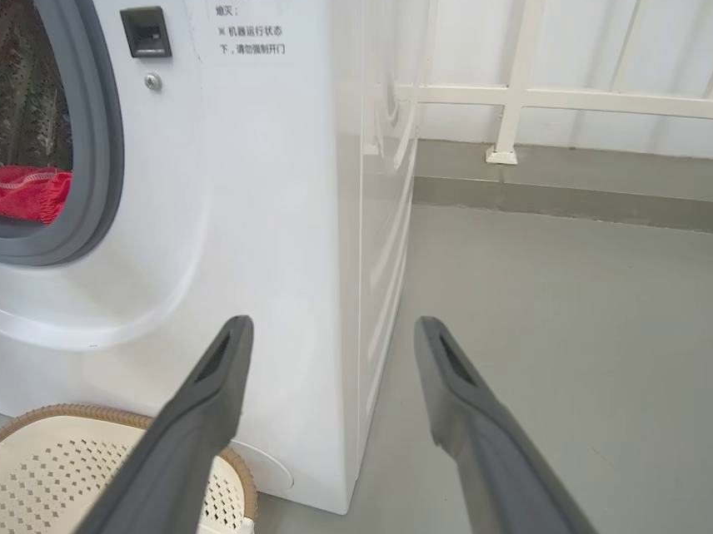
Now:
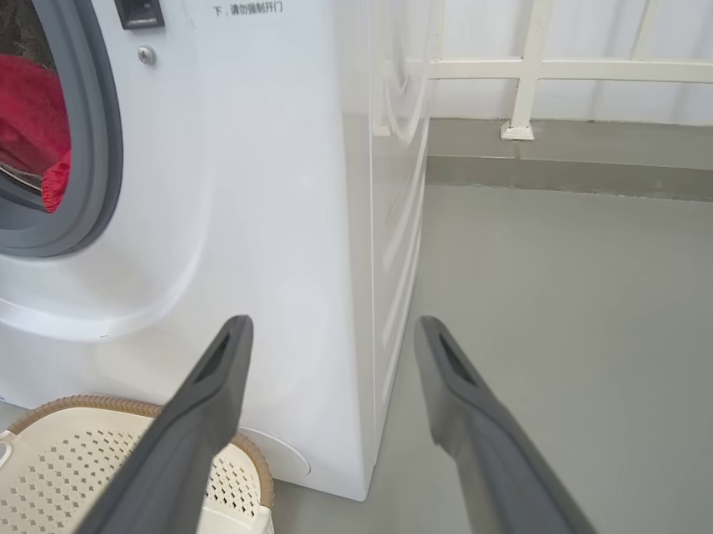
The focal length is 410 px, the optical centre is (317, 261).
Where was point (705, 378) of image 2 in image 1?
[676, 399]
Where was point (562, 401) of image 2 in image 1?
[540, 419]
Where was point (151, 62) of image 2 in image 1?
[156, 89]
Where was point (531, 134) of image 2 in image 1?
[514, 158]
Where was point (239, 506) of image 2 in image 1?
[221, 518]
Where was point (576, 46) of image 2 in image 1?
[559, 77]
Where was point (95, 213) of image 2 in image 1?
[93, 224]
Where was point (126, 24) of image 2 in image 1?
[134, 52]
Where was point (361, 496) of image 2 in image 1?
[342, 510]
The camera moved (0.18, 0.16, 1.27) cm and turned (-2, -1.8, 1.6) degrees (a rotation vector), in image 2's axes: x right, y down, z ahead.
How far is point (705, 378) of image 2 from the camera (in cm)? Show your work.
Match in image 1: (676, 399)
Lens distortion: too large to triangulate
Estimated depth ≈ 49.4 cm
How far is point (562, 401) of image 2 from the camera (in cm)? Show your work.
Match in image 1: (540, 419)
Lens distortion: small
Without the rotation = (540, 419) rotated by (2, 1.8, -1.6) degrees = (558, 399)
Parallax in x = 558 − 562 = -4 px, too small to triangulate
Estimated depth ≈ 49.4 cm
